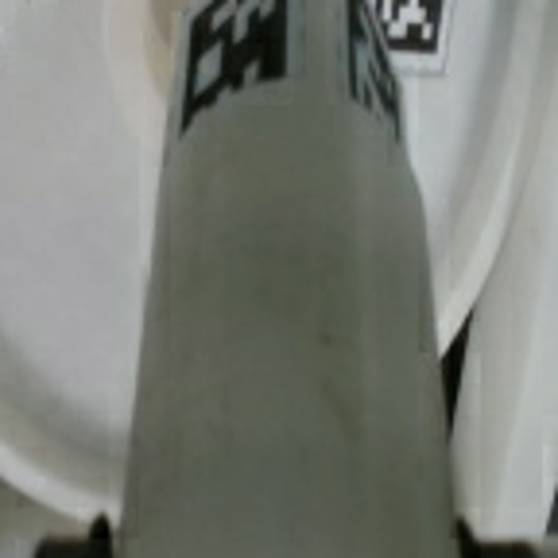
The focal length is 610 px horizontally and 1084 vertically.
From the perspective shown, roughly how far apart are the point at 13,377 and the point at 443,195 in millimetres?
134

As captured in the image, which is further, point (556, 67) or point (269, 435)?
point (556, 67)

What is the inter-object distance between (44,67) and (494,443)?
15.1 cm

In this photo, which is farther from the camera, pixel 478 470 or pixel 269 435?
pixel 478 470

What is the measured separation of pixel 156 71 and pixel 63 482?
0.076 m

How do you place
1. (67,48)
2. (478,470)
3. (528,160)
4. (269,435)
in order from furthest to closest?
(478,470), (528,160), (67,48), (269,435)

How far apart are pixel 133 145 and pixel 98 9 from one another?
0.023m

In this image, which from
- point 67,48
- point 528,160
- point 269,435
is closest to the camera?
point 269,435

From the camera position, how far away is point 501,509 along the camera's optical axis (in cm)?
20.1

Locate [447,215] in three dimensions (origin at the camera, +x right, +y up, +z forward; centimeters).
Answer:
(5.2, 1.1, 19.2)

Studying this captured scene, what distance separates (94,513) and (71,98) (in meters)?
0.071

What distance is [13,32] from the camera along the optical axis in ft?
0.511

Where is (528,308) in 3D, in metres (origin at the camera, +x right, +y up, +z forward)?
(0.073, -0.005, 0.185)

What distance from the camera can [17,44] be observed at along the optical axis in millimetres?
157

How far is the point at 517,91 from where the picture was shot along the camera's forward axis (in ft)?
0.585

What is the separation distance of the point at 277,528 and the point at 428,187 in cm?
13.7

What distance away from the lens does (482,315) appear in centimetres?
20.4

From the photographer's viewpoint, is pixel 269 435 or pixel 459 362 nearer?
pixel 269 435

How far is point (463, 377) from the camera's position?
21.5 centimetres

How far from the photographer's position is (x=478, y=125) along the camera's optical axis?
18.6cm

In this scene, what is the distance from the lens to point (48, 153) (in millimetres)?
166

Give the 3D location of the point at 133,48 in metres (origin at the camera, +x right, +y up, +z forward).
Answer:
(-0.038, 0.034, 0.159)

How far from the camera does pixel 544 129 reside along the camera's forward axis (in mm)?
177
